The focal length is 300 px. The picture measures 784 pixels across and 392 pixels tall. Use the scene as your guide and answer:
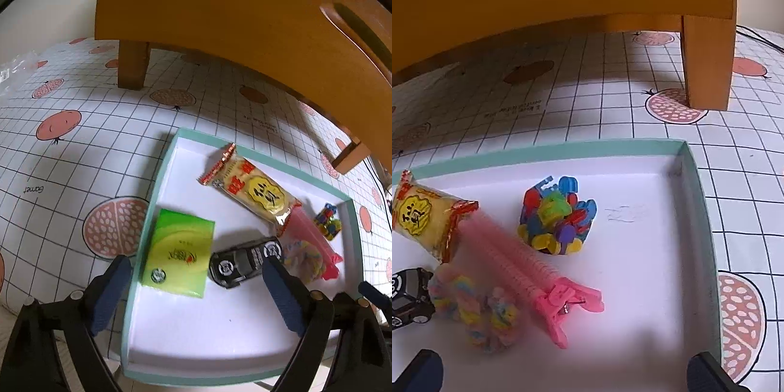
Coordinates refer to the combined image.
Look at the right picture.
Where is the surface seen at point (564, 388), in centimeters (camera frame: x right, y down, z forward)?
(-1.0, 9.7, 12.7)

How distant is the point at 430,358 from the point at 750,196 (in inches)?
8.62

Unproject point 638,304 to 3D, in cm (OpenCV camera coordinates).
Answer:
(2.8, 5.9, 15.4)

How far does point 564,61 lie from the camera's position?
39.3 centimetres

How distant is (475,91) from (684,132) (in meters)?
0.29

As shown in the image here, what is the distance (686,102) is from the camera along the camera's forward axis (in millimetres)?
284

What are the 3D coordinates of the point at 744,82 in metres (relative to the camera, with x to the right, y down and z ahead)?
(0.189, -0.149, 0.309)

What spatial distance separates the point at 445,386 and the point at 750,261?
0.667ft

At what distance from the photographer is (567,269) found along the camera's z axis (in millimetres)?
174

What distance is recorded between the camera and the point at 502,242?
164mm

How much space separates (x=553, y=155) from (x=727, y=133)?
157mm

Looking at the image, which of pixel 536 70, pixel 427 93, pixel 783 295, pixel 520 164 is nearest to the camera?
pixel 783 295

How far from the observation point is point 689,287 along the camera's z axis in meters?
0.15

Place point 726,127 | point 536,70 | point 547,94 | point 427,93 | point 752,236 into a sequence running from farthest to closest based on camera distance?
point 427,93 → point 536,70 → point 547,94 → point 726,127 → point 752,236

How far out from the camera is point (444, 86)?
43.4 cm

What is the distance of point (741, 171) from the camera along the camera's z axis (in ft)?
0.70

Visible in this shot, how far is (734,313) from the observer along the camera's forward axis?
0.14 meters

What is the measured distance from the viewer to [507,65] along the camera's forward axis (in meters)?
0.43

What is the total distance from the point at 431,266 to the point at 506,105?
0.21 meters

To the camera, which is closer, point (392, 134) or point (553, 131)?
point (553, 131)

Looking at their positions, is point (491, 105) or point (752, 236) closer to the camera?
point (752, 236)

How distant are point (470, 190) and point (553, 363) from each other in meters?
0.16

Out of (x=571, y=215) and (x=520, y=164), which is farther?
(x=520, y=164)
